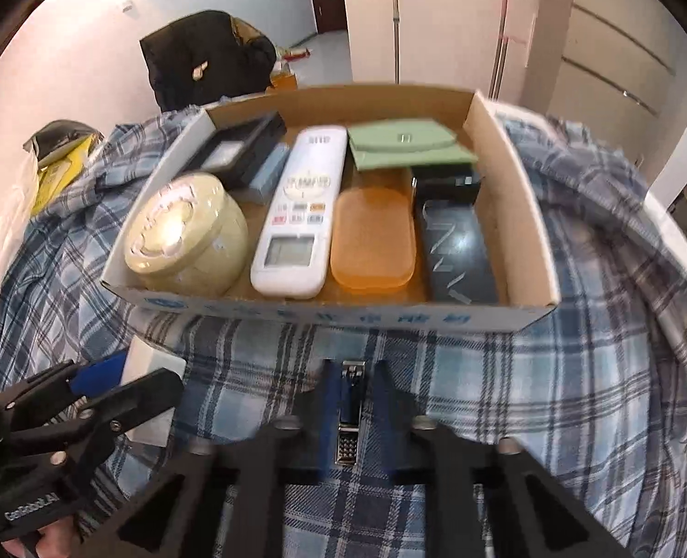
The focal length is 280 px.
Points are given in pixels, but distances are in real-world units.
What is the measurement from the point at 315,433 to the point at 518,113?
35.9 centimetres

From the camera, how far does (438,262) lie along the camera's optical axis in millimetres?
130

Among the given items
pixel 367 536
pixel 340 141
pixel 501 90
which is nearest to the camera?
pixel 367 536

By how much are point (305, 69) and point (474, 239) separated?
108.62 inches

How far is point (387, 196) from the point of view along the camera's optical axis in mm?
153

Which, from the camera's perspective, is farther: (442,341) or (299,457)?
(442,341)

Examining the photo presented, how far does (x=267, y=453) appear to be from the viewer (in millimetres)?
62

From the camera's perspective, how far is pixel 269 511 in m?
0.04

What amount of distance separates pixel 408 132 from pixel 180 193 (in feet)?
0.48

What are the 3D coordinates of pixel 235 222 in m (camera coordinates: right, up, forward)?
(-0.057, 0.031, 0.142)

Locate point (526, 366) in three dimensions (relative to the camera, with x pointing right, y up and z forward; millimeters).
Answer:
(94, -44, 118)

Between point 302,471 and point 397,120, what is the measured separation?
242mm

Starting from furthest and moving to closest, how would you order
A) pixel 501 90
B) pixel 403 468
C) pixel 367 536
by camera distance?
pixel 501 90, pixel 367 536, pixel 403 468

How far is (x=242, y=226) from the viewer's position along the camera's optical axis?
15.0 centimetres

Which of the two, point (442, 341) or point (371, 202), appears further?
point (371, 202)

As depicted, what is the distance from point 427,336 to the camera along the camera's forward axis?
0.13m

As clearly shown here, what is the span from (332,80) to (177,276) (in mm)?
2350

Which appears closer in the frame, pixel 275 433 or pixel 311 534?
pixel 275 433

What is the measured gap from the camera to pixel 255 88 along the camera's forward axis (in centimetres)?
113.1

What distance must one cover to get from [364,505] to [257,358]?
8.9 centimetres

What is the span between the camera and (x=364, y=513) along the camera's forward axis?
0.10 m

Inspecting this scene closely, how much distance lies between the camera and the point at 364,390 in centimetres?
12.3

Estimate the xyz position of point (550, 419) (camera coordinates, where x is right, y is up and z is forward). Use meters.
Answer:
(0.105, -0.070, 0.102)
